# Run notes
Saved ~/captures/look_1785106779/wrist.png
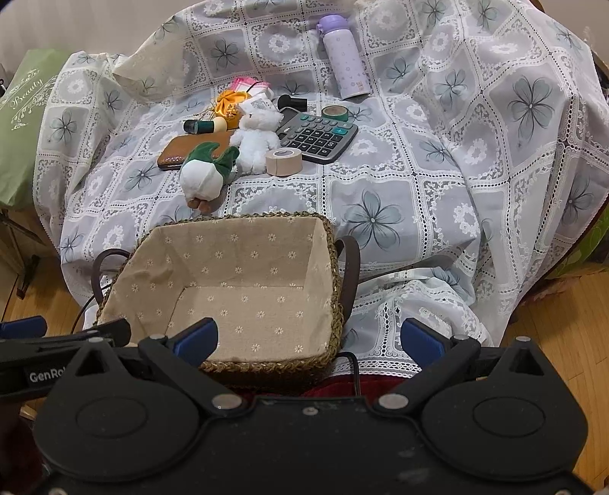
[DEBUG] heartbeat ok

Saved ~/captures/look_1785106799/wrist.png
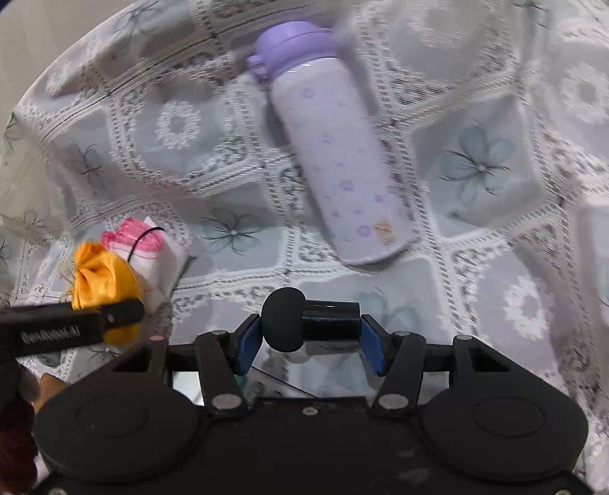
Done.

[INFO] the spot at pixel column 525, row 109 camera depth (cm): 15
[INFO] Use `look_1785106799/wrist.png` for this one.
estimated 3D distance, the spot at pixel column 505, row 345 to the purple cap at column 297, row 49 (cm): 24
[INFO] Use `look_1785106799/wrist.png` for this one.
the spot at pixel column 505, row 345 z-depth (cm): 15
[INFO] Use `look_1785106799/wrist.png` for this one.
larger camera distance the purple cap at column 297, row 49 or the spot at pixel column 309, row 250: spot at pixel column 309, row 250
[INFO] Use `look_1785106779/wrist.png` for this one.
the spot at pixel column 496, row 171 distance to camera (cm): 29
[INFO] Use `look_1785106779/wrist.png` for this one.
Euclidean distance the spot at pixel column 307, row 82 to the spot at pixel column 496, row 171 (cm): 43
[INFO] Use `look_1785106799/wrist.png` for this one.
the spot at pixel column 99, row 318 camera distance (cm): 15
